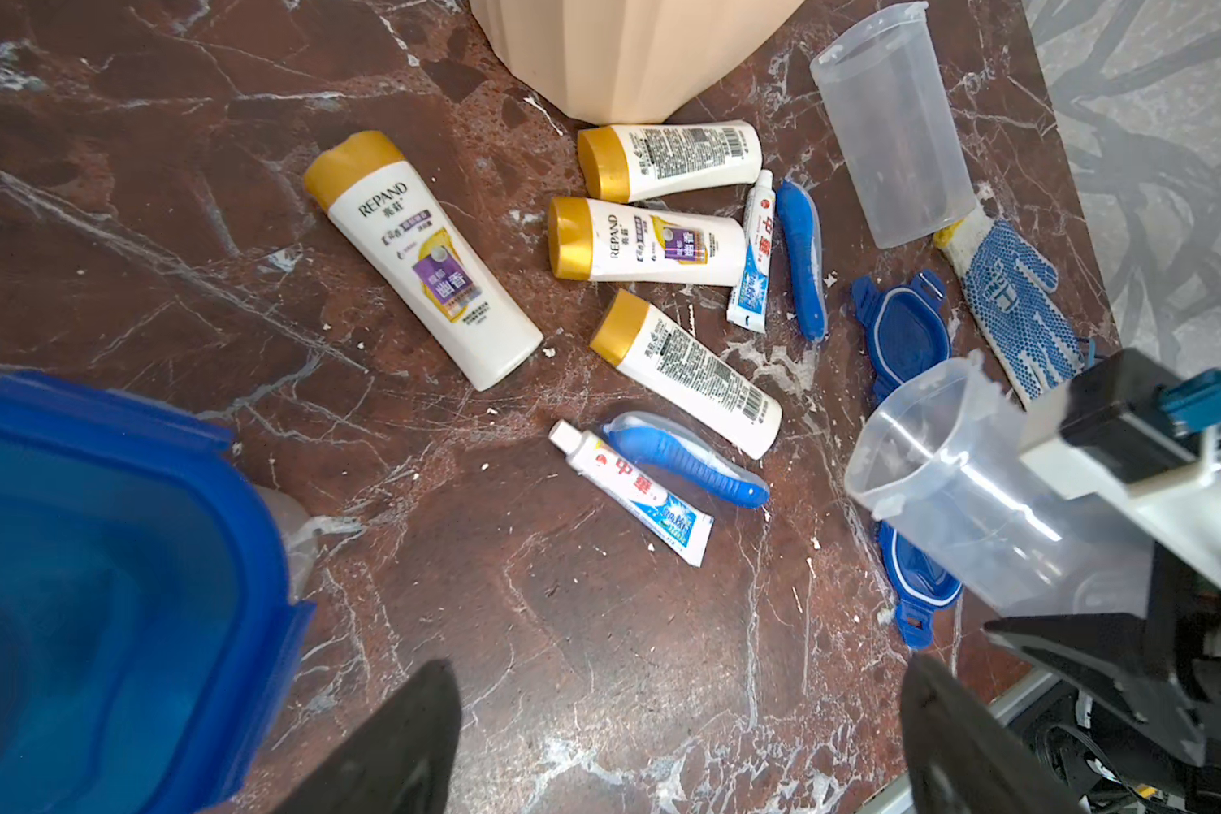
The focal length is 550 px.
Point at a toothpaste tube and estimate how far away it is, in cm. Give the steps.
Pixel: (748, 300)
Endpoints: (744, 328), (758, 175)
Size in pixels = √((758 − 744)² + (328 − 175)²) = 154 px
True size ≈ 9.9 cm
Depth = focal length × true size ÷ size in pixels = 550 × 9.9 ÷ 154 = 35.4 cm
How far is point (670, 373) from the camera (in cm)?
29.9
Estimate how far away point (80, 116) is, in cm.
22.1
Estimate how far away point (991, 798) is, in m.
0.068
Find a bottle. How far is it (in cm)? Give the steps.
Pixel: (369, 188)
Endpoints: (390, 284), (457, 228)
Size in pixels = √((457 − 390)² + (284 − 228)²) = 87 px
True size ≈ 3.8 cm
Depth = focal length × true size ÷ size in pixels = 550 × 3.8 ÷ 87 = 24.0 cm
